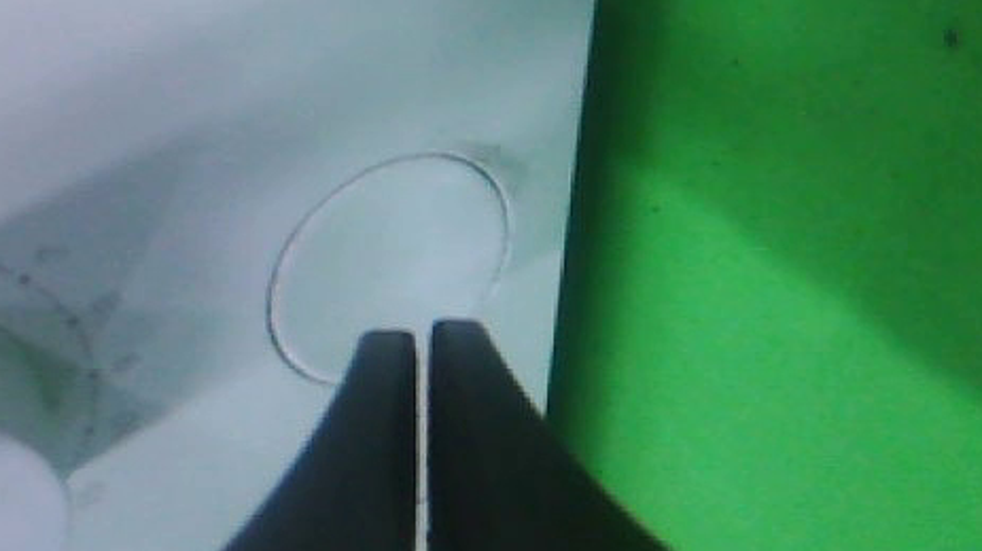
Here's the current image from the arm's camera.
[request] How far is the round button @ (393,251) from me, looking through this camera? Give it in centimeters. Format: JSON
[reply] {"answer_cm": 13.4}
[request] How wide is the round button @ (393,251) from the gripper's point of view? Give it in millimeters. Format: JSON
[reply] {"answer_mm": 34}
